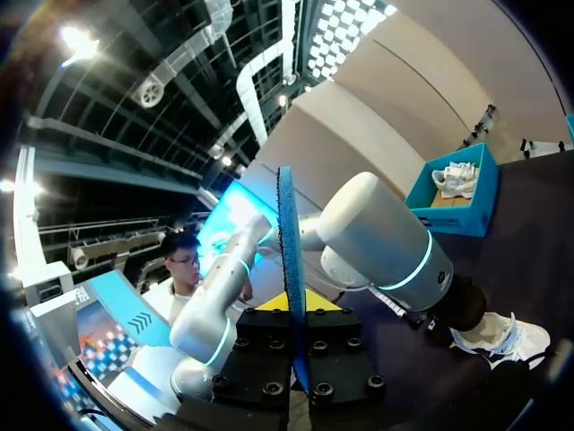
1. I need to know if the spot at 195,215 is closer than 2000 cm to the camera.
Yes
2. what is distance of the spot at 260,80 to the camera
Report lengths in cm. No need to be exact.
536
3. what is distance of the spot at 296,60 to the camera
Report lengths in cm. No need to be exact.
503
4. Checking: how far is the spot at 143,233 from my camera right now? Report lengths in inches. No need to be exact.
216
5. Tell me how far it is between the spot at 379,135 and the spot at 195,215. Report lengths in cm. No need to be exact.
800
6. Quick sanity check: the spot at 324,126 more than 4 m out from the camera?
No
